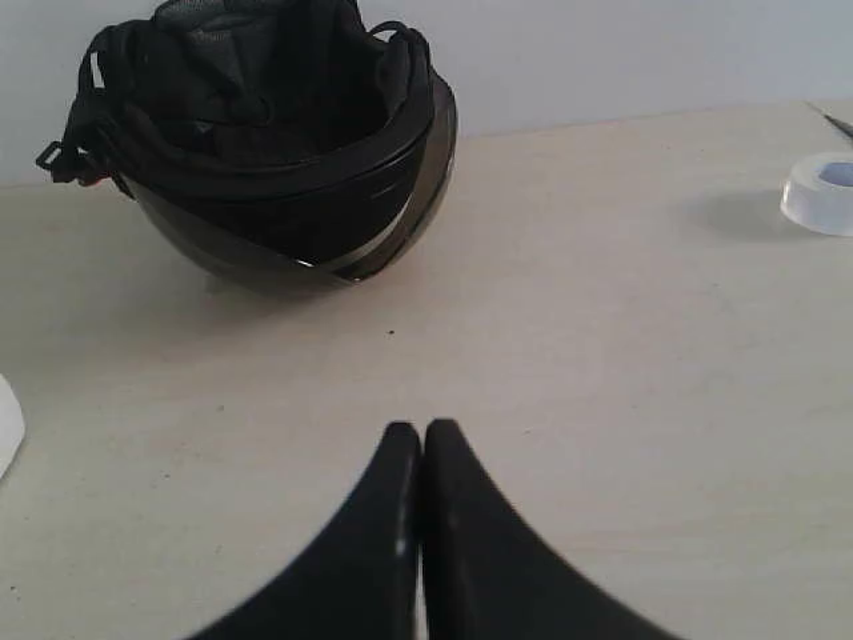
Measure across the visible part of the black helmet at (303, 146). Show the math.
Actual size ≈ 26.0 cm
Edges: (92, 41), (435, 212)
Apparent size = √((435 − 92)² + (212 − 41)²) = 383 px
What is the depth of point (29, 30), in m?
0.60
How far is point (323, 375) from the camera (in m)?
0.40
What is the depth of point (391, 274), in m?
0.49
